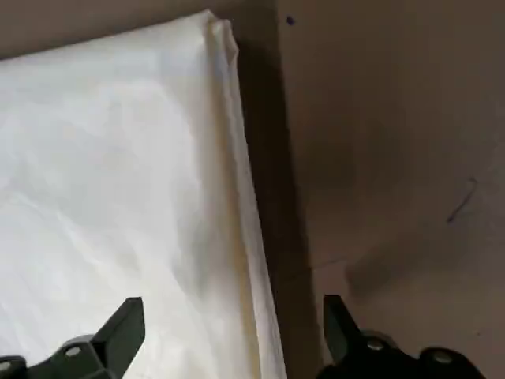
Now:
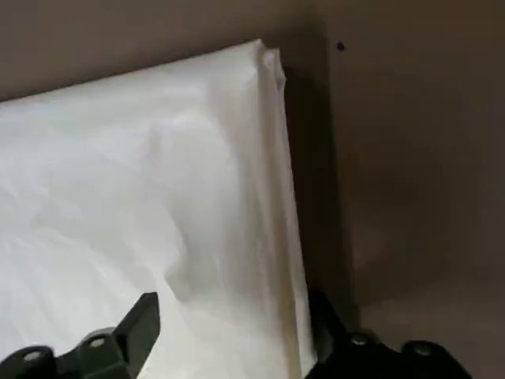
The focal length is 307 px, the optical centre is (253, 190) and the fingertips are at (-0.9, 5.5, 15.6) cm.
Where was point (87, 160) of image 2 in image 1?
[56, 128]
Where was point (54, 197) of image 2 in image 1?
[26, 164]
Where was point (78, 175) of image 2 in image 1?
[48, 143]
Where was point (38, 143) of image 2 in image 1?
[7, 111]
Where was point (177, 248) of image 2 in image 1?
[150, 221]
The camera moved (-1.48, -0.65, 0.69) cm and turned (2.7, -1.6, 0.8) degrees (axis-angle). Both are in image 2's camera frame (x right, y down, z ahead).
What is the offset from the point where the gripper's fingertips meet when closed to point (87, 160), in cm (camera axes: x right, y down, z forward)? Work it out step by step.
Match in image 1: (56, 128)
Lens distortion: small, but there's too little parallax to triangulate reliably
Estimated depth ≈ 14.1 cm
Right of the camera = (x - centre x) · depth / focal length = (87 - 253) · 14.1 / 307 = -7.6 cm
Down from the camera = (y - centre y) · depth / focal length = (160 - 190) · 14.1 / 307 = -1.4 cm
From the fingertips = (right, down, depth) - fingertips = (-7.6, -1.4, 14.1) - (-0.9, 5.5, 15.6) = (-6.7, -6.9, -1.5) cm
Would the fingertips close on that exact spot? no
